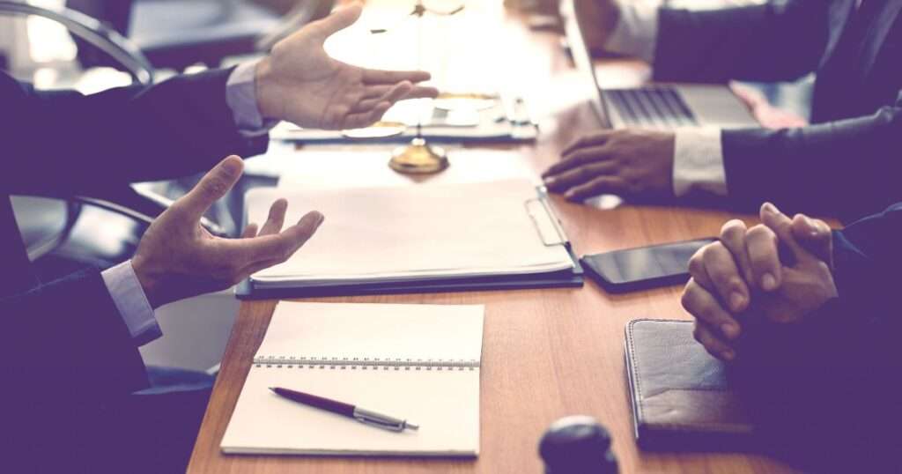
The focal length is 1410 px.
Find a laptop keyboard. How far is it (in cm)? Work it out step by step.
Pixel: (651, 107)
Opposite edges: (605, 97), (698, 121)
Size in pixels = √((698 - 605)² + (121 - 97)²) = 96 px
Actual size ≈ 12.5 cm
Depth = focal length × actual size / size in pixels = 1410 × 12.5 / 96 = 183.6 cm
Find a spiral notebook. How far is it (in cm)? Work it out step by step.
Pixel: (365, 377)
Opposite edges: (238, 397), (478, 366)
Size in pixels = √((478 - 238)² + (397 - 366)²) = 242 px
Actual size ≈ 20.7 cm
Depth = focal length × actual size / size in pixels = 1410 × 20.7 / 242 = 120.6 cm
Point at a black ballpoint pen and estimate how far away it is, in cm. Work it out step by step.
Pixel: (345, 410)
Opposite edges: (269, 388), (417, 428)
Size in pixels = √((417 - 269)² + (428 - 388)²) = 153 px
Actual size ≈ 12.5 cm
Depth = focal length × actual size / size in pixels = 1410 × 12.5 / 153 = 115.2 cm
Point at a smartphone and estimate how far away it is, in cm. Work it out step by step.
Pixel: (643, 265)
Opposite edges: (589, 275), (715, 240)
Size in pixels = √((715 - 589)² + (275 - 240)²) = 131 px
Actual size ≈ 12.8 cm
Depth = focal length × actual size / size in pixels = 1410 × 12.8 / 131 = 137.8 cm
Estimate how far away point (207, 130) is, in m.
1.596
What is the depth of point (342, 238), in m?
1.427
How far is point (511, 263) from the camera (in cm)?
137.3
